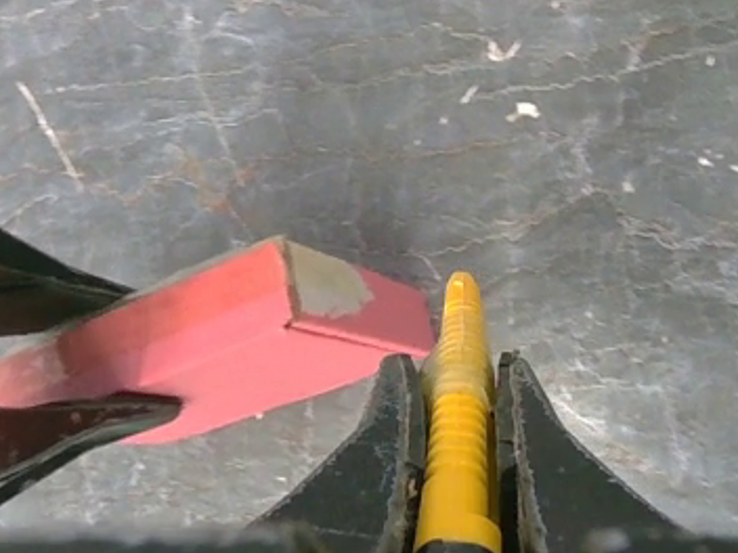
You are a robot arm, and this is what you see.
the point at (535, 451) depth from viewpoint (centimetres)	10.1
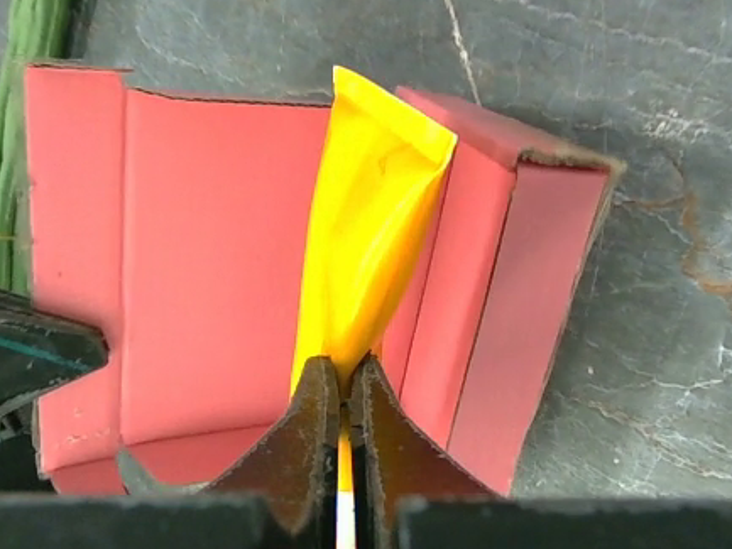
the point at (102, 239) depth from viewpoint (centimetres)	18.0
